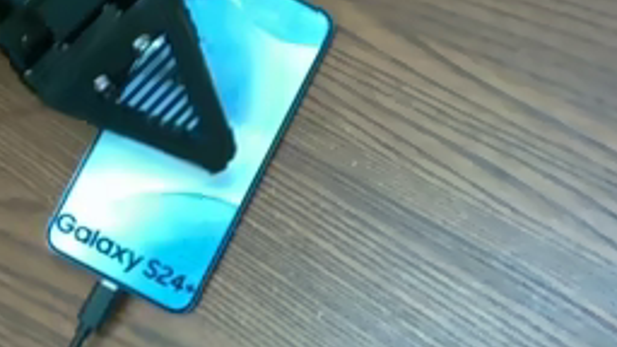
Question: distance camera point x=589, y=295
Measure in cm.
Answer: 34 centimetres

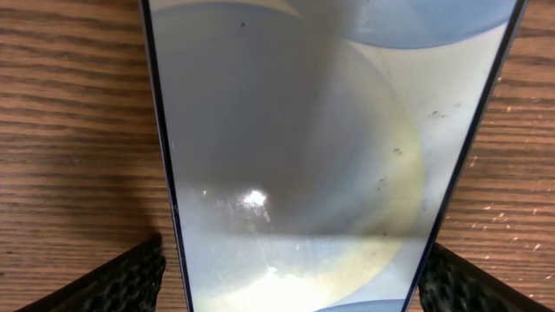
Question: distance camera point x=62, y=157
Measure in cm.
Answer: 8 centimetres

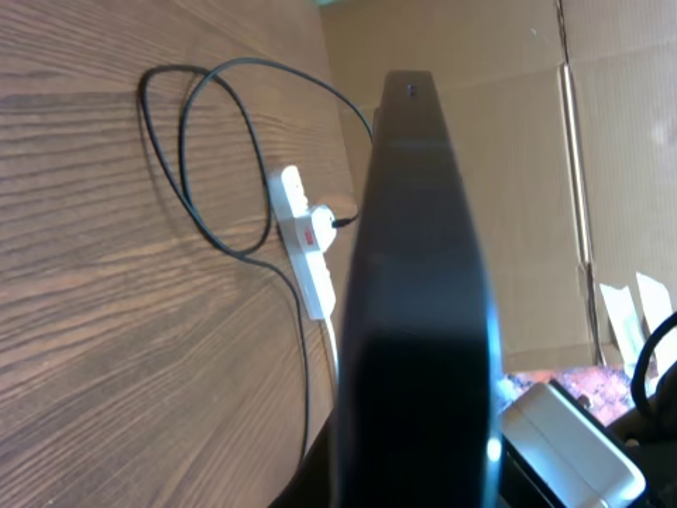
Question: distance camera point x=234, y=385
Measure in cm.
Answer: 43 centimetres

